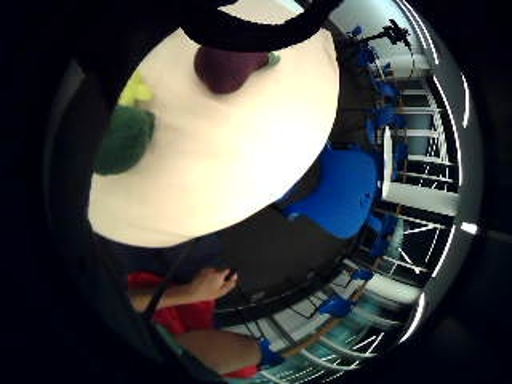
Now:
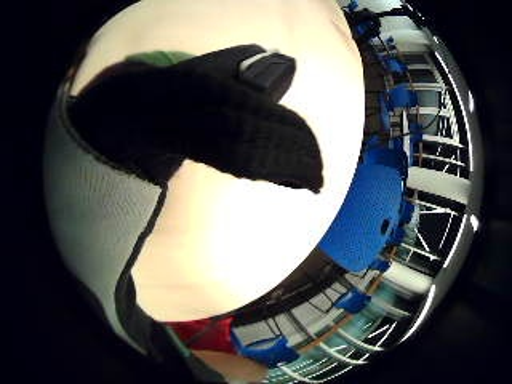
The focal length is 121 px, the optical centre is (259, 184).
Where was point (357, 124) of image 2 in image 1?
[329, 109]
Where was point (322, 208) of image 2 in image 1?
[306, 140]
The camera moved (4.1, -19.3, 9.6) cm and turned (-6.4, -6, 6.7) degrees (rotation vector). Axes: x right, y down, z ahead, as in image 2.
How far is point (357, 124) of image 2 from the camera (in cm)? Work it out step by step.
In image 1: (329, 109)
Lens distortion: too large to triangulate
Estimated depth ~ 17.2 cm
